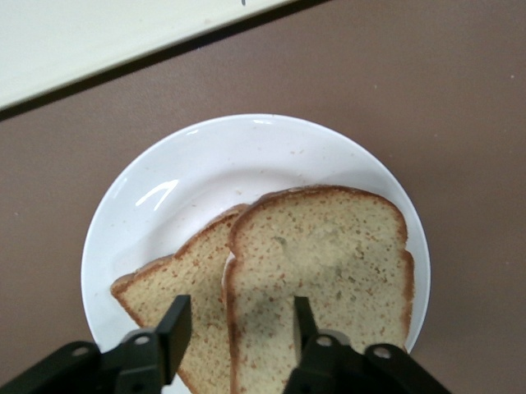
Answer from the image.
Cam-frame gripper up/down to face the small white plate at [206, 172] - up
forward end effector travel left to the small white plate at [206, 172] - 5 cm
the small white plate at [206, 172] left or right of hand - left
